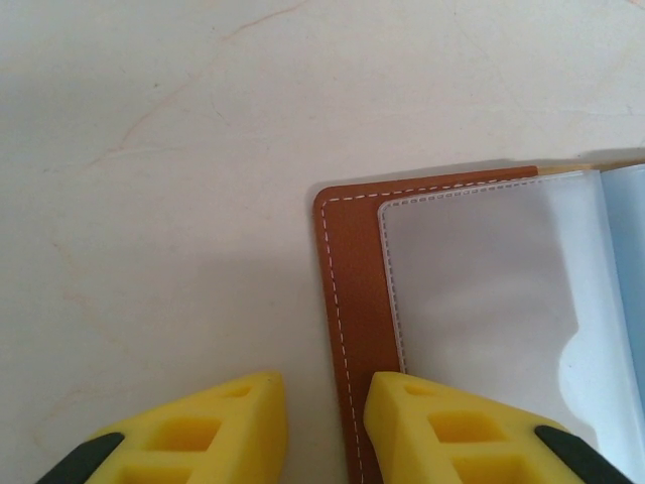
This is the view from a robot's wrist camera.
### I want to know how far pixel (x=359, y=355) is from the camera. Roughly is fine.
9 centimetres

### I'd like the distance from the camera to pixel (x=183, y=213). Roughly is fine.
9 centimetres

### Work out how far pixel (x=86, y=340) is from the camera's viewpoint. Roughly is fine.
8 centimetres

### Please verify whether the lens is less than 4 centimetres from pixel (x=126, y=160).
no

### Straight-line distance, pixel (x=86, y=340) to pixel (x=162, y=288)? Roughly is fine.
2 centimetres

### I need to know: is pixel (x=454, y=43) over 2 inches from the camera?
yes

